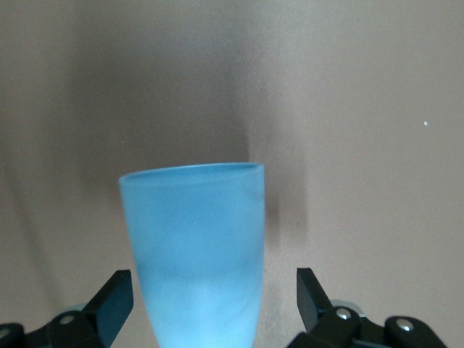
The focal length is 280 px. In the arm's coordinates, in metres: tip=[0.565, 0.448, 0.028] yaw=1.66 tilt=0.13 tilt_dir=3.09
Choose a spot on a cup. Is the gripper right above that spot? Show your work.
Cup: pixel (192, 246)
Going straight down, the gripper lands at: (215, 277)
Gap right in the picture ~ -0.009 m
Gap up in the picture ~ 0.027 m
Picture right, in the arm's axes = (cos(yaw), sin(yaw)) = (cos(1.66), sin(1.66)) = (-0.089, 0.996)
Picture up, in the arm's axes = (-sin(yaw), cos(yaw)) = (-0.996, -0.089)
Move = gap right * picture right + gap up * picture up = -0.009 * (-0.089, 0.996) + 0.027 * (-0.996, -0.089) = (-0.026, -0.011) m
New position = tip + move = (0.565, 0.448) + (-0.026, -0.011) = (0.539, 0.437) m
Distance to move = sqrt((-0.026)**2 + (-0.011)**2) = 0.028 m
Lined up (within 0.02 m)? 0.028 >= 0.02, so no
